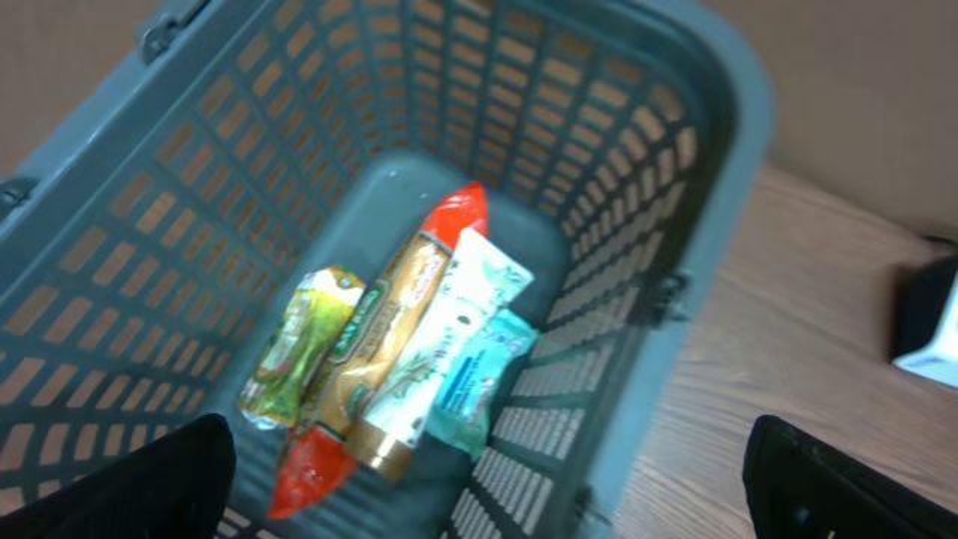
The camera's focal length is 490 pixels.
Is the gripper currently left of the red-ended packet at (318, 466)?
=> Nope.
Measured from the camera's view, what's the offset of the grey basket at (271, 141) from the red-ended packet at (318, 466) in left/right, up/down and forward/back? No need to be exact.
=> Left 27 millimeters, then up 236 millimeters, then back 18 millimeters.
